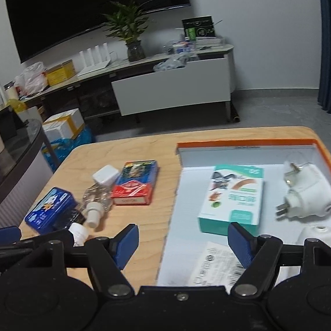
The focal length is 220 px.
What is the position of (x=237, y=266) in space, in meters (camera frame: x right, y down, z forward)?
(0.068, 0.097, 0.183)

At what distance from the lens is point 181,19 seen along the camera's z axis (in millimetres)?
1194

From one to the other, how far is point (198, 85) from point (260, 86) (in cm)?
69.2

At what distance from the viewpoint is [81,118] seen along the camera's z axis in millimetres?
1276

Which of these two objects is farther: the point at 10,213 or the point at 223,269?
the point at 10,213

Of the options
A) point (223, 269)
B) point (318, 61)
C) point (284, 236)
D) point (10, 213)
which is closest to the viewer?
point (223, 269)

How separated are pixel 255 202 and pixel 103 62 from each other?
4.806ft

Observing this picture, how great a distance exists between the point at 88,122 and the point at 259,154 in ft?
4.322

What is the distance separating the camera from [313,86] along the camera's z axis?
1303 millimetres

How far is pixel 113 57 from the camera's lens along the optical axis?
4.521 ft

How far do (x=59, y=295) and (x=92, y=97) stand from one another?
1.408 m

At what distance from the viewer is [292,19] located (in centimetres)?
102.3

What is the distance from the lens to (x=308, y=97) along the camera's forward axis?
4.487 ft

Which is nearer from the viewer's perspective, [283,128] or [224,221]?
[224,221]

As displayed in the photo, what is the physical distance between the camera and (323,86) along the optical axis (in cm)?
111.7

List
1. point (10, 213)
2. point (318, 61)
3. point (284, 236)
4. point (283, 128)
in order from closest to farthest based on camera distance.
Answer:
point (284, 236), point (283, 128), point (10, 213), point (318, 61)

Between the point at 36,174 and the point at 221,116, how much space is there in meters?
1.108

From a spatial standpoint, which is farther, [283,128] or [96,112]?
[96,112]

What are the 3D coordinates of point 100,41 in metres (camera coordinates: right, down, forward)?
(-0.469, -0.870, 1.297)

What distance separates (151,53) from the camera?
1.371m

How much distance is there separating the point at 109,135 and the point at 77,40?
777mm

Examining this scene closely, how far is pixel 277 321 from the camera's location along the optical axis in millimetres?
37

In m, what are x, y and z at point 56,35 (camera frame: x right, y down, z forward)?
(-0.825, -0.966, 1.238)
